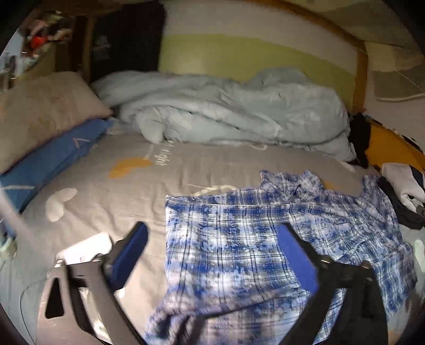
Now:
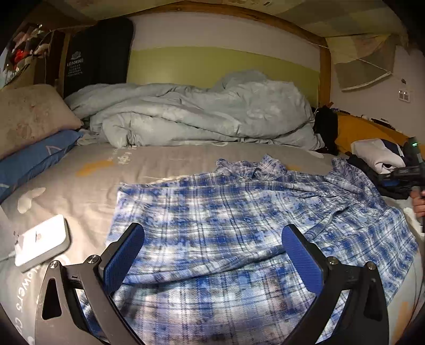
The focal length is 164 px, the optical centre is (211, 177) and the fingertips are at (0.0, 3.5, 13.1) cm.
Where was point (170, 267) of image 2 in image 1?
[233, 298]
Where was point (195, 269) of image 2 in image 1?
[253, 298]
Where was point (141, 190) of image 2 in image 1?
[190, 207]
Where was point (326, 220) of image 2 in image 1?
[352, 251]
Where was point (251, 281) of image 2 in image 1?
[292, 306]
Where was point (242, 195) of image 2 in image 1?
[286, 218]
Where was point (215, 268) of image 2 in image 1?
[268, 298]
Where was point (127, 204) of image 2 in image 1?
[180, 226]
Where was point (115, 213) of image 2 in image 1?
[168, 236]
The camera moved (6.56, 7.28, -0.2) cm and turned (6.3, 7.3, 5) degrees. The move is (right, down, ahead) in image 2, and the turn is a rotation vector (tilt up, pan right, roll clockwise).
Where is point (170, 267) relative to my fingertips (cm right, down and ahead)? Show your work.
Match in image 1: (233, 298)
Lens distortion: too large to triangulate
Estimated depth ≈ 15.8 cm
Right of the camera ≈ -4.5 cm
Down from the camera ≈ 10.1 cm
From the fingertips = (right, down, depth) − fingertips = (-4.5, 10.1, 15.8) − (0.0, 3.5, 13.1) = (-4.5, 6.6, 2.7) cm
Is that point where the fingertips would close? no
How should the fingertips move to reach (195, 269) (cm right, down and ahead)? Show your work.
Match in image 1: (253, 298)
Lens distortion: too large to triangulate
Estimated depth ≈ 15.4 cm
Right of the camera ≈ -1.7 cm
Down from the camera ≈ 9.8 cm
From the fingertips = (right, down, depth) − fingertips = (-1.7, 9.8, 15.4) − (0.0, 3.5, 13.1) = (-1.7, 6.3, 2.3) cm
Is that point where the fingertips would close? no
